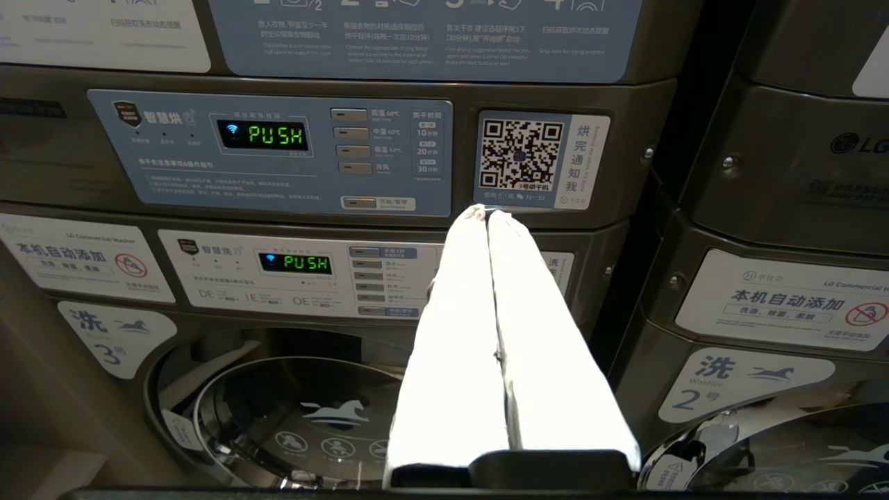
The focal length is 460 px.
position of the white tag wrt camera, x right, y down, z forward, units centimeters?
(33.1, 4.7, 43.6)

What translation vector, in centimeters, points from the camera to the QR-code sticker? Axes: x right, y down, z forward.
(5.8, -8.9, 35.8)

In centimeters, what is the displacement from the camera's optical center to the white horse logo? Use the axes x right, y down, z forward.
(-16.9, 23.4, 65.7)

